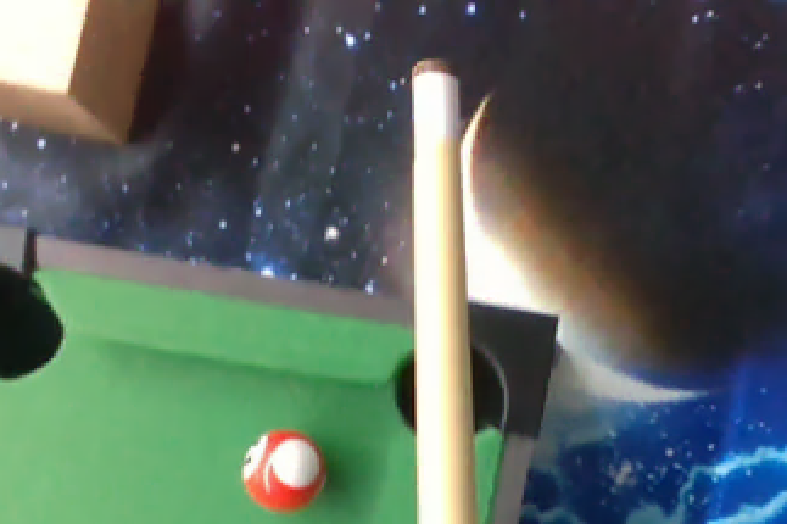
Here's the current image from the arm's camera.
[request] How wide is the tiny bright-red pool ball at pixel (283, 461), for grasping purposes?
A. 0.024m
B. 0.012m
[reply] A.
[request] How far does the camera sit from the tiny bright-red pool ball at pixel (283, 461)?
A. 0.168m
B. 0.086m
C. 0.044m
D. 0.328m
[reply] D.
